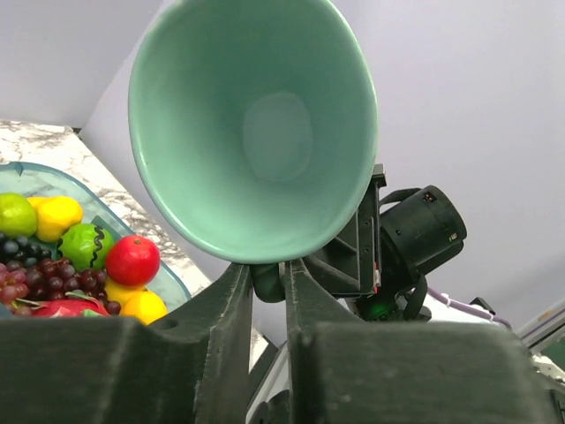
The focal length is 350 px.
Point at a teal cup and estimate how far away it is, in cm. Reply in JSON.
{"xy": [252, 106], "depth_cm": 15.8}
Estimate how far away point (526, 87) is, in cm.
59.1
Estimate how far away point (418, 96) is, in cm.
64.6
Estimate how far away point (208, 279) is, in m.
0.80
